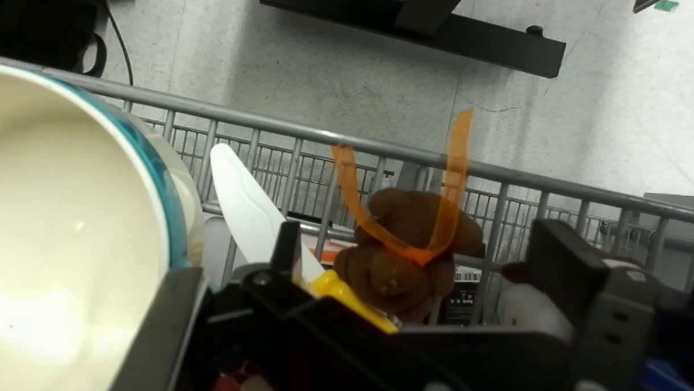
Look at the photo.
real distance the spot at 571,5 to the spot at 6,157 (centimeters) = 106.2
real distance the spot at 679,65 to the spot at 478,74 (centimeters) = 45.0
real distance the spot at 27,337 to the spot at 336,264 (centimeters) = 13.4
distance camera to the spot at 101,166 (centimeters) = 18.8
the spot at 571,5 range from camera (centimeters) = 92.8
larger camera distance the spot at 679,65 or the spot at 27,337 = spot at 679,65
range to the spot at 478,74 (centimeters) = 92.9
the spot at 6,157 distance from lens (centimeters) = 18.8
